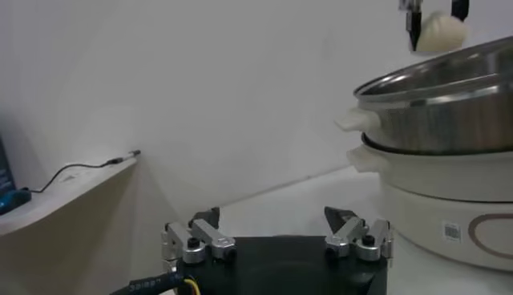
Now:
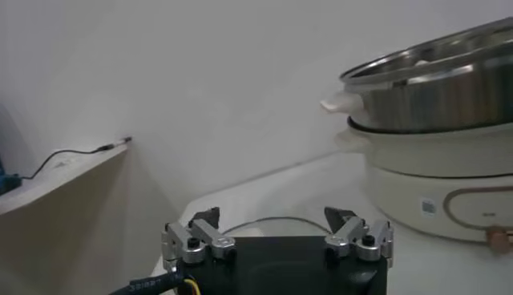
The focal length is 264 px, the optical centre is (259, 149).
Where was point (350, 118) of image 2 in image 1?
[365, 135]
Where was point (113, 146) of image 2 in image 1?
[122, 159]
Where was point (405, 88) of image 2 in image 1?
[424, 108]
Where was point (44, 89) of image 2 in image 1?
[56, 103]
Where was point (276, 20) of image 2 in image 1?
[285, 34]
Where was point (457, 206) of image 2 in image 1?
[483, 232]
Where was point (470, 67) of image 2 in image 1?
[495, 89]
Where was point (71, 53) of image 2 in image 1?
[83, 68]
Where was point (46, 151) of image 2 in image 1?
[57, 164]
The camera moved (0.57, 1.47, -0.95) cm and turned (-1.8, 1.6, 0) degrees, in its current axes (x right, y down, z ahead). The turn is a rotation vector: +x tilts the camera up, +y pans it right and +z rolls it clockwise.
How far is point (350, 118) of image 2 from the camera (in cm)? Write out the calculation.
Same point in image 1: (365, 135)
Lens distortion: small
With the camera's turn undone = (365, 135) rotated by (1.8, -1.6, 0) degrees = (357, 127)
Shift in y = 127 - 118 = 9 px, too small to triangulate
Depth by eye ≈ 40.9 cm
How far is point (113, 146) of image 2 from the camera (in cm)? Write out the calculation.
Same point in image 1: (122, 159)
Lens distortion: small
With the camera's turn undone = (122, 159) rotated by (1.8, -1.6, 0) degrees = (113, 151)
Shift in y = 151 - 146 = 5 px, too small to triangulate
Depth by eye ≈ 67.1 cm
